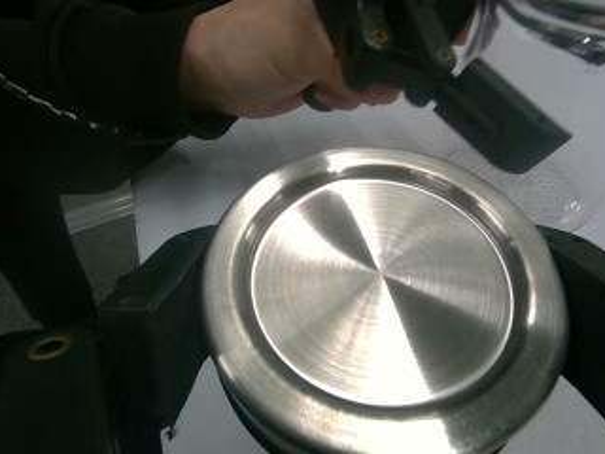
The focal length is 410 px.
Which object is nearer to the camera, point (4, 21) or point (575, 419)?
point (575, 419)

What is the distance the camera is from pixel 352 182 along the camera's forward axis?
3.29 inches

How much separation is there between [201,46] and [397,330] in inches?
7.58

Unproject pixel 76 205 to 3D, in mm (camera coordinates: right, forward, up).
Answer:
(-660, 1255, 64)

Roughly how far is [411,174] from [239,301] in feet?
0.14

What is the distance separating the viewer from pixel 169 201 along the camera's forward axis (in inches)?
11.18

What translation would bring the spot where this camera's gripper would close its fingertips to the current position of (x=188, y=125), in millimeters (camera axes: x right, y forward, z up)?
(-81, 124, 63)

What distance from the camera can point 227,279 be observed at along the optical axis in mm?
72

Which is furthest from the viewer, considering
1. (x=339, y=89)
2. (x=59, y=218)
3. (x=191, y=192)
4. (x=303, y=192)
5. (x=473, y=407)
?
(x=59, y=218)

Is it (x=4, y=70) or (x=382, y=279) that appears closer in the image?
(x=382, y=279)

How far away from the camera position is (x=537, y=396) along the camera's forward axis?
6.0 centimetres

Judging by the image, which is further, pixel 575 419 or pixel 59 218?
pixel 59 218

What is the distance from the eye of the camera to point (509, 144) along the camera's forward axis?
0.428 feet

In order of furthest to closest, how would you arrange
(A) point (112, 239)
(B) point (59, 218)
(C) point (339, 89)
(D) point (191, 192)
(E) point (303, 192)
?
(A) point (112, 239)
(B) point (59, 218)
(D) point (191, 192)
(C) point (339, 89)
(E) point (303, 192)

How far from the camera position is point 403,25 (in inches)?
5.32

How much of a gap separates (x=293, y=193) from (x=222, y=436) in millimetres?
142

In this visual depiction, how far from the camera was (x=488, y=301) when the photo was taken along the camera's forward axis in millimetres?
68

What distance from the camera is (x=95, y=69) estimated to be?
22.5cm

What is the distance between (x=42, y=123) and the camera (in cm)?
24.6

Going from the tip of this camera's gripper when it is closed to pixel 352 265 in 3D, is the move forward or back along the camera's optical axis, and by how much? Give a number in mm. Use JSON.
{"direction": "back", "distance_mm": 37}

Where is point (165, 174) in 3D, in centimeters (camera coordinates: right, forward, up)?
(-9.7, 30.2, 3.7)

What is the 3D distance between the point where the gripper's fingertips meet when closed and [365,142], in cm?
20.2

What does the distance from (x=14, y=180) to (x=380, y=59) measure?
0.862ft

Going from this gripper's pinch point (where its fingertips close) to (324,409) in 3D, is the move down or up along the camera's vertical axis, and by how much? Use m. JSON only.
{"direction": "down", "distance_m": 0.020}

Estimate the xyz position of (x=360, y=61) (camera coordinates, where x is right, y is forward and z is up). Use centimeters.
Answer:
(1.9, 13.0, 5.3)

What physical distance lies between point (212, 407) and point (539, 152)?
6.68 inches
